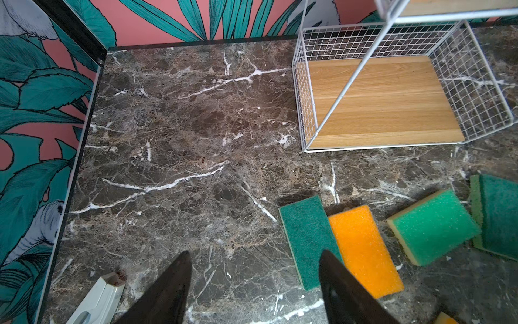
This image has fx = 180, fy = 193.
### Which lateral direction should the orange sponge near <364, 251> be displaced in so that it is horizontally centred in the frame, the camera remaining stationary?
Left.

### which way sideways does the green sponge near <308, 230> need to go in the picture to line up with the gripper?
Left.

